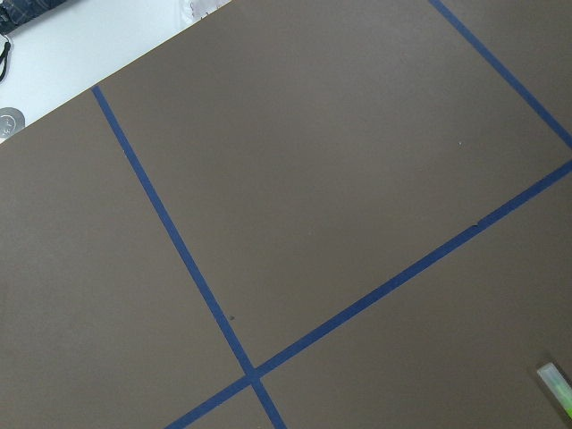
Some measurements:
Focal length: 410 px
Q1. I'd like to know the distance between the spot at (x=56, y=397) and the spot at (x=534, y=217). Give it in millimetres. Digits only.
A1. 521

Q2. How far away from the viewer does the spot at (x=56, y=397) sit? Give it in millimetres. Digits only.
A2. 428

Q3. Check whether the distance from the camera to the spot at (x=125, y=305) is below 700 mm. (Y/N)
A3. Y

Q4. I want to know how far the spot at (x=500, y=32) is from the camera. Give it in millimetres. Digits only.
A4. 476

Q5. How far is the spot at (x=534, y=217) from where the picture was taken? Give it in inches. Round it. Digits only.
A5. 16

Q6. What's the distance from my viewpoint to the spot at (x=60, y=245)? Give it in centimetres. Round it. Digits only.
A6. 47

